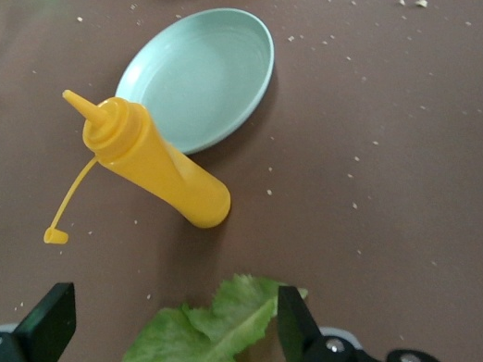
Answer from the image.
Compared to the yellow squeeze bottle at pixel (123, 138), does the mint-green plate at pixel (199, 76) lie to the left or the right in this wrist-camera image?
right

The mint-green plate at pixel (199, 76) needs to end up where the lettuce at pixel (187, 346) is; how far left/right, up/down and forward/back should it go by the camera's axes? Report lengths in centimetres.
left by 0.8 / down by 24.3 / back by 14.5

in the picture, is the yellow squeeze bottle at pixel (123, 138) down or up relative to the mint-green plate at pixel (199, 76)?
down

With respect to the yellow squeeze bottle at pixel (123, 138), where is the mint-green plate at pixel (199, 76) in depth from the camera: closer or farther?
farther

